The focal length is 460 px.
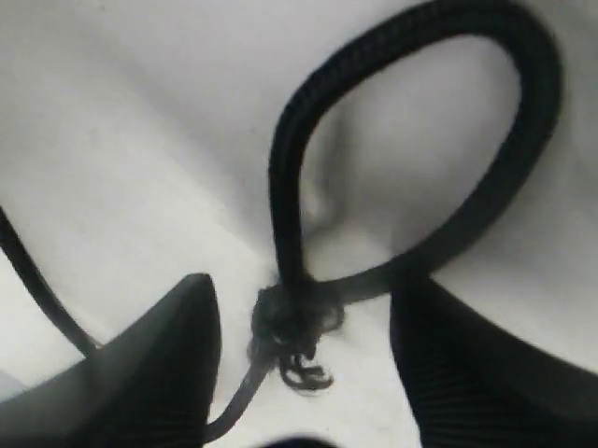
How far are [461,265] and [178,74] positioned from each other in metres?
0.09

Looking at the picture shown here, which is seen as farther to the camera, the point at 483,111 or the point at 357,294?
the point at 357,294

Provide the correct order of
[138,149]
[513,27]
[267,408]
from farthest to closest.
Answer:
[267,408] > [138,149] > [513,27]

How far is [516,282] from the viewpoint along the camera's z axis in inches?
4.80

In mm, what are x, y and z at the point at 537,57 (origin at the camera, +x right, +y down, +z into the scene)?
(45, -27, 87)

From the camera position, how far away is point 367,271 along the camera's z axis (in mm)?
139

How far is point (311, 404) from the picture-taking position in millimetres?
205

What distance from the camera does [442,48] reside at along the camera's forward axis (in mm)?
92

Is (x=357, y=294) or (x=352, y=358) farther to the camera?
(x=352, y=358)

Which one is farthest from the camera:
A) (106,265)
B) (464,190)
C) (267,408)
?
(267,408)

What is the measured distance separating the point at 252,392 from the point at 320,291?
95 mm

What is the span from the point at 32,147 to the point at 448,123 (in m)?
0.14

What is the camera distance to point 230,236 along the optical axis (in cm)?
15.2

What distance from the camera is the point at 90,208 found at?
17.0 centimetres

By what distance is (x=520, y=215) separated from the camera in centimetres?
10.9

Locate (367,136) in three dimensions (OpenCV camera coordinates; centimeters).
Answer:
(1.7, -1.6, 11.0)

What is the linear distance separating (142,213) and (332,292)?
0.07 meters

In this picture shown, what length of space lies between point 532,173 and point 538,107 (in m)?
0.02

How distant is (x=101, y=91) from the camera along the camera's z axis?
0.13m

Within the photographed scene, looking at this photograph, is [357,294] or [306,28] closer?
[306,28]

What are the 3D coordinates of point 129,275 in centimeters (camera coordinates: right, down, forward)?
(-6.9, 3.0, 19.1)

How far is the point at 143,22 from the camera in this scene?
11.2cm

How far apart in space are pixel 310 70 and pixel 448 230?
5.3 cm
